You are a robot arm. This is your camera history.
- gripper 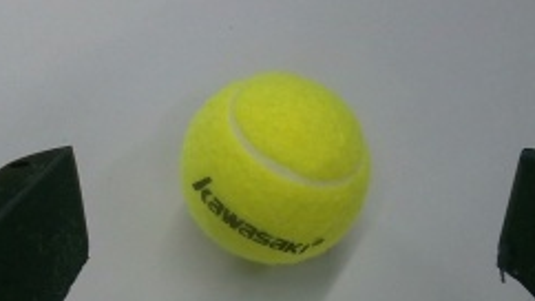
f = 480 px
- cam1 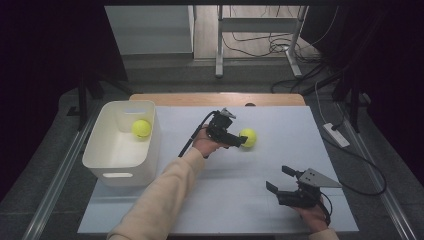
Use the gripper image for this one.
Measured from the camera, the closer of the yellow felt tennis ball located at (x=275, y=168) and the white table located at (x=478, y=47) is the yellow felt tennis ball.
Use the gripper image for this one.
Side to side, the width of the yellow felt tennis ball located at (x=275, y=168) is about 0.061 m.
